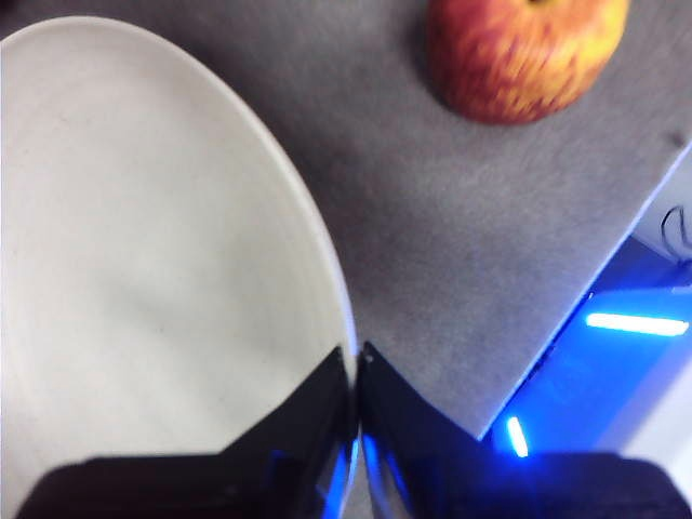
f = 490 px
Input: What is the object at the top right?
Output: It is a red and yellow apple.
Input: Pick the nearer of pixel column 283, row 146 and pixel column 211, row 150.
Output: pixel column 211, row 150
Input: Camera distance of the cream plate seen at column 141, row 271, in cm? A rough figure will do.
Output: 18 cm
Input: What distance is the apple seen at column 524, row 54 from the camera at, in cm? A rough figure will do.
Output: 16 cm
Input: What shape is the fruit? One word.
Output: Round
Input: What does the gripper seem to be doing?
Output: It seems to be grasping the rim of a plate.
